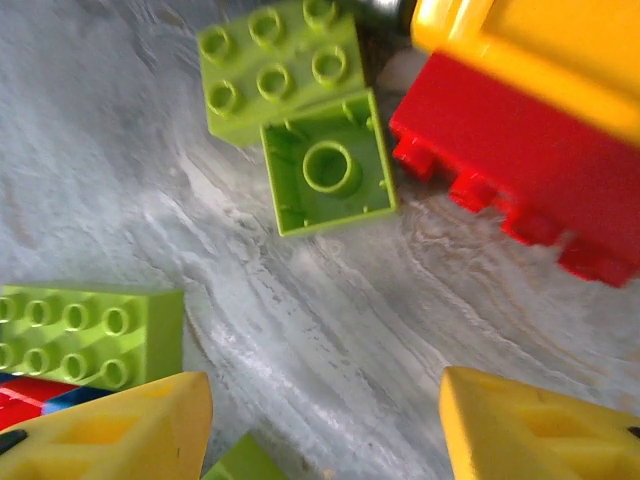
Which of the lime brick @ 101,337 or the red lego @ 521,157 could the wrist camera touch with a longer straight move?
[A] the red lego [B] the lime brick
Answer: B
In the camera's view, which way, right or left, should the lime brick @ 101,337 be pushed to move it toward the gripper?
[A] left [B] right
Answer: B
If the image is rotated 180 degrees, which side of the lime brick @ 101,337 does the red lego @ 521,157 end up on: left or right?
[A] right [B] left
Answer: B
If a grayscale depth render shows close things white and distant things black, which would be whiter, the lime brick @ 101,337 or the red lego @ 521,157?
[A] the red lego [B] the lime brick
Answer: A
If a loop walks image rows from top to bottom, which of the red lego @ 521,157 or the lime brick @ 101,337 does it hit first?
[A] the lime brick [B] the red lego
Answer: B
